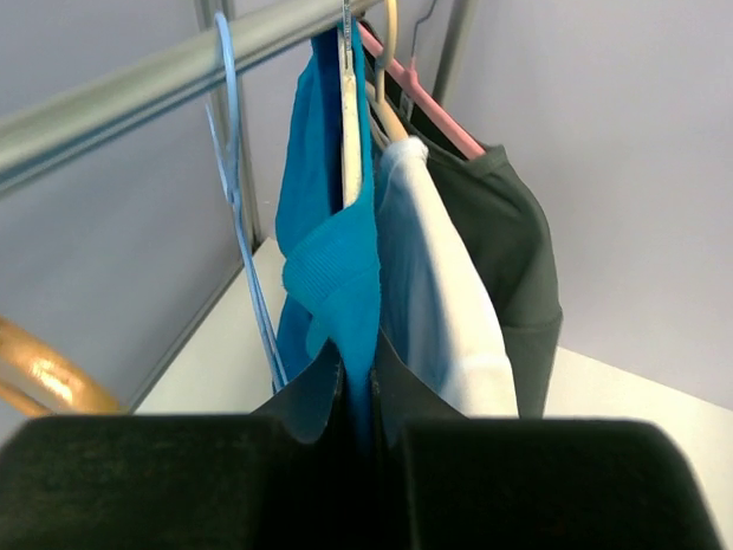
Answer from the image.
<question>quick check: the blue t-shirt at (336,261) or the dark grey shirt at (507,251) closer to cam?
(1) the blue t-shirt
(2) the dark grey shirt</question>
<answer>1</answer>
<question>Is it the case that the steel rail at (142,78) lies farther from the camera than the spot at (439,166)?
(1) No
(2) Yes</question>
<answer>1</answer>
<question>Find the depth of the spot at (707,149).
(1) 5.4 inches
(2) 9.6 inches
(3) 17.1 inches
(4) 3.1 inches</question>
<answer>3</answer>
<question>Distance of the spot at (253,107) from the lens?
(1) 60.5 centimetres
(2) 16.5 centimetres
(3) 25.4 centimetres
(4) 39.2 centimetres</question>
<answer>1</answer>
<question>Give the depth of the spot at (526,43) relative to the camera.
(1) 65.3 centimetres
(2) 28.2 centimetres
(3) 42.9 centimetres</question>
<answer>3</answer>
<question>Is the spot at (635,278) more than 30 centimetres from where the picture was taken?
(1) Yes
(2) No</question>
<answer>1</answer>
